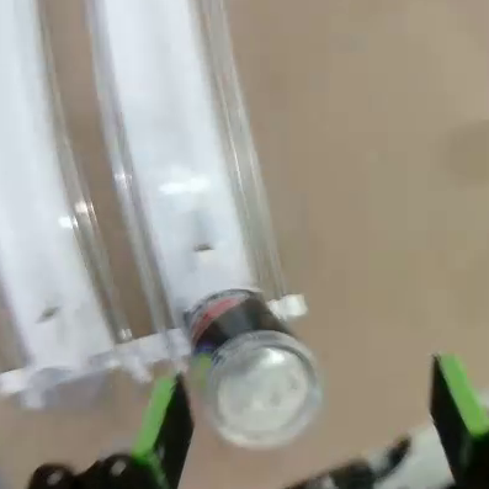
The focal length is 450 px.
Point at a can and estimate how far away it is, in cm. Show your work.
Location: (258, 375)
Edge pixels: (201, 387), (304, 347)
Span in pixels = √((304 - 201)² + (387 - 347)²) = 110 px
Physical span ≈ 4.9 cm
Distance from the camera = focal length × physical span / span in pixels = 450 × 4.9 / 110 = 20.0 cm
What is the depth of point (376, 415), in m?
0.398
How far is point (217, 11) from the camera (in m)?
0.299
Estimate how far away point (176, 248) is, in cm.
31.1
